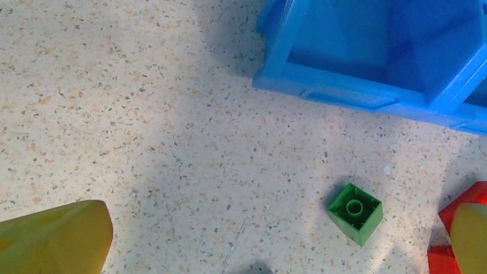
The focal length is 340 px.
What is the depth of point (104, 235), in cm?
9.1
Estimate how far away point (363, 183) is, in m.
0.306
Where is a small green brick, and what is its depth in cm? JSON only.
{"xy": [356, 212], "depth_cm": 28.1}
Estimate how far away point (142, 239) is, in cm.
24.1
